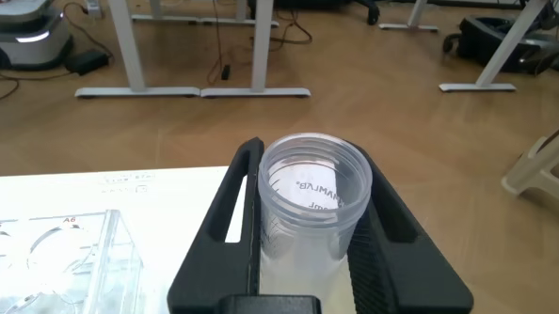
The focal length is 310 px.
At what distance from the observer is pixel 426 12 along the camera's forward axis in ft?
9.895

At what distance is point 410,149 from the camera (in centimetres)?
149.1

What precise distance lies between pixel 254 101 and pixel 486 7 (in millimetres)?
3339

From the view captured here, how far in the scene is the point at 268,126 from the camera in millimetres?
1490

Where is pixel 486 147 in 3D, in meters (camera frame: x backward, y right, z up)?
(-1.585, 1.072, 0.051)

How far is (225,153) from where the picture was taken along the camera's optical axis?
52.02 inches

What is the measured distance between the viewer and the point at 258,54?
1481mm

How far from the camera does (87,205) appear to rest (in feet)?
0.844

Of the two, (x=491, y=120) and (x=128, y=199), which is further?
(x=491, y=120)

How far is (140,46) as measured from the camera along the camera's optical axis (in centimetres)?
191.3

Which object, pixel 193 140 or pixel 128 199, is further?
pixel 193 140

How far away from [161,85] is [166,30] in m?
0.681

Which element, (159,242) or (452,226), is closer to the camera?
(159,242)

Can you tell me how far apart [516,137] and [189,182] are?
6.473ft

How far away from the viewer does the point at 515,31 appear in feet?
5.612

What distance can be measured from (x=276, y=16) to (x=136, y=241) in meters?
2.564

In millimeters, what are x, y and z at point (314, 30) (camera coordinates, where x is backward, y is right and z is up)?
(-2384, 273, 978)

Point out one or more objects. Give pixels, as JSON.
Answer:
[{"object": "empty clear test tube", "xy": [313, 199]}]
